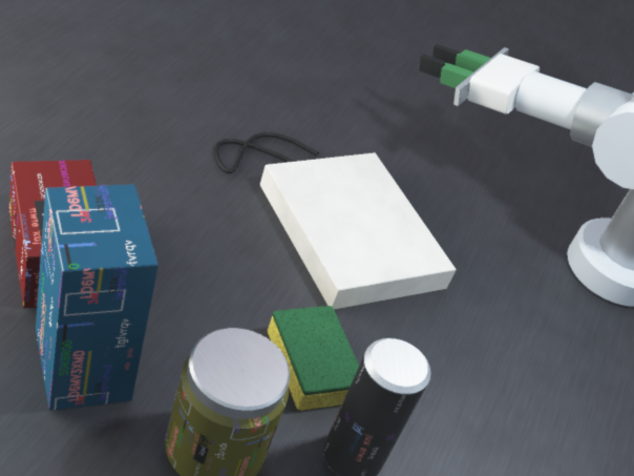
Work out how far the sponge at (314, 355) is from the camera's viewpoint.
About 86.1 centimetres.
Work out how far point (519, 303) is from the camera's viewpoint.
About 102.4 centimetres.
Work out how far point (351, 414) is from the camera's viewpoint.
About 76.4 centimetres.
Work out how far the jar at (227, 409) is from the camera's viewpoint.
About 69.6 centimetres.
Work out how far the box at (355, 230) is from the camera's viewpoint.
About 99.5 centimetres.
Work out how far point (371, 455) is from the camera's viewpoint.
About 78.0 centimetres.
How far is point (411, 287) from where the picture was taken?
About 98.0 centimetres.
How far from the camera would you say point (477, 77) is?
About 104.5 centimetres.
